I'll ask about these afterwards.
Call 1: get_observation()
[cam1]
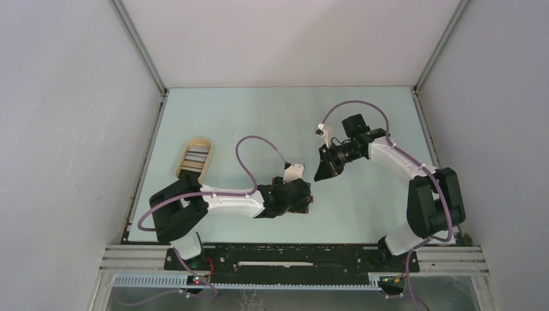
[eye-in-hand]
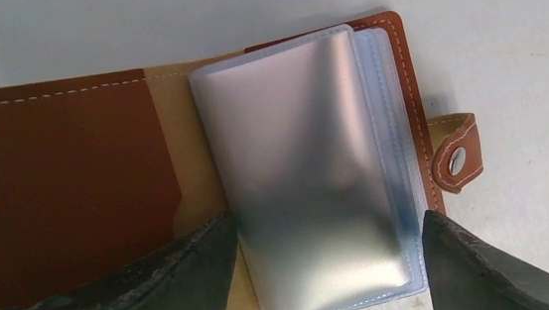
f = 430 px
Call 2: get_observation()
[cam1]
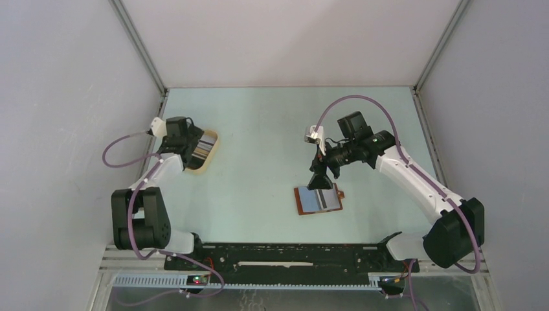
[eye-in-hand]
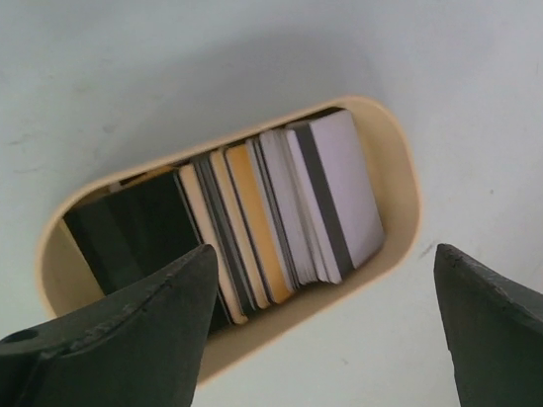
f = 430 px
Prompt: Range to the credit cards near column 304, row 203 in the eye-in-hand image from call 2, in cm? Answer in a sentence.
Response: It's roughly 22.0 cm from the lens.

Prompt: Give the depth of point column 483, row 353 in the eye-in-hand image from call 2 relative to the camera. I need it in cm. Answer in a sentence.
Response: It's 9.8 cm away.

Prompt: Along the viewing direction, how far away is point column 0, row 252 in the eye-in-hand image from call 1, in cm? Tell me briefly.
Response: 9.5 cm.

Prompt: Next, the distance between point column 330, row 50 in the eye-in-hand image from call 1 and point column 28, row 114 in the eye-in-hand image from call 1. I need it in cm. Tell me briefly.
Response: Straight line: 7.7 cm.

